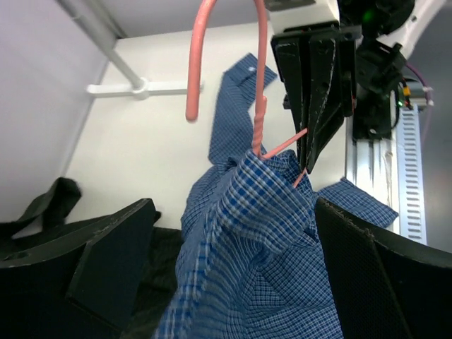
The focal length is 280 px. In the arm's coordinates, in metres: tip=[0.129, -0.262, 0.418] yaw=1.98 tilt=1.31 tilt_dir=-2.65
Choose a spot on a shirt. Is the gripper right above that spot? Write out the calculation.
Shirt: at (261, 233)
Spot straight below the gripper: (249, 222)
Error right in the image ≈ 0.005 m
Error up in the image ≈ -0.004 m
Image right, in the arm's axes = (cos(yaw), sin(yaw)) = (cos(1.98), sin(1.98)) = (-0.398, 0.917)
Image up, in the arm's axes = (-sin(yaw), cos(yaw)) = (-0.917, -0.398)
Move = error right × image right + error up × image up = 0.005 × (-0.398, 0.917) + (-0.004) × (-0.917, -0.398) = (0.002, 0.006) m
Target = tip + move = (0.129, -0.262) + (0.002, 0.006) = (0.131, -0.256) m
Distance to move = √(0.002² + 0.006²) = 0.006 m
Lined up (within 0.02 m)? 0.006 < 0.02, so yes
